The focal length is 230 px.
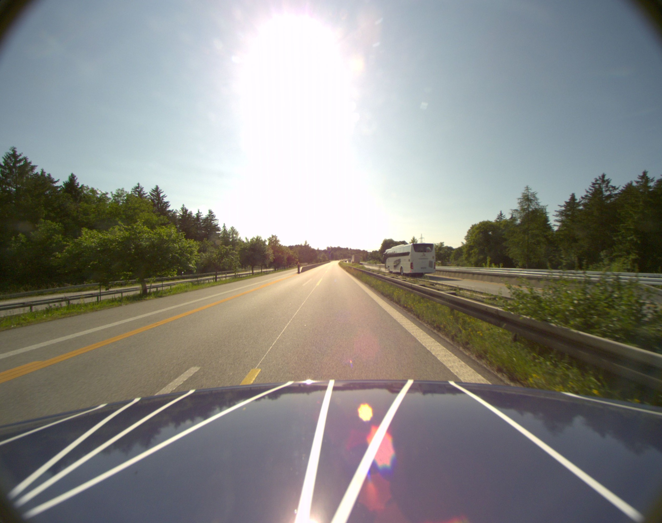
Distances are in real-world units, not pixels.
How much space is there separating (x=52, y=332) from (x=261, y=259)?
2684cm

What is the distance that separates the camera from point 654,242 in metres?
33.1

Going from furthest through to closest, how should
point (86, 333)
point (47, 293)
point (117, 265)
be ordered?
point (47, 293), point (117, 265), point (86, 333)

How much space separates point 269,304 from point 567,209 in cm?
8526

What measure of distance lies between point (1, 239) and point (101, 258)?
107ft

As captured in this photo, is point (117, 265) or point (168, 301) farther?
point (117, 265)

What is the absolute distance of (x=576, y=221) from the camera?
200 ft

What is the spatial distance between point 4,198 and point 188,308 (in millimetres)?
45735

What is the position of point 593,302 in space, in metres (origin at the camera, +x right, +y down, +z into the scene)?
(10.92, 1.60, 9.71)

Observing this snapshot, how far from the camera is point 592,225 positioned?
5237cm

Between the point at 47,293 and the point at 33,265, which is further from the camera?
the point at 33,265

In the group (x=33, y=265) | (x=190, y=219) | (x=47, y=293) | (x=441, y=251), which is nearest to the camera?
(x=441, y=251)

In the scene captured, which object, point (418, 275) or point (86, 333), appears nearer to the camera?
point (86, 333)

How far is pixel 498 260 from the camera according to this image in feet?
223

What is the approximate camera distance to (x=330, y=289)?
1358 cm

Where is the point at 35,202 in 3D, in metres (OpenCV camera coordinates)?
(-41.04, -8.53, 32.19)

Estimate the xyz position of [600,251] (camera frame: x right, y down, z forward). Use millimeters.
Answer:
(61016, -2946, 52990)

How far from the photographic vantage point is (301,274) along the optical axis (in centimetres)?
3023

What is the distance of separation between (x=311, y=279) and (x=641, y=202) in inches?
1928

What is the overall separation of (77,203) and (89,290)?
27201 mm

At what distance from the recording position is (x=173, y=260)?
14090mm

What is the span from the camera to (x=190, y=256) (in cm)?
1618

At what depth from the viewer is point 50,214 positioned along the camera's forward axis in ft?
111
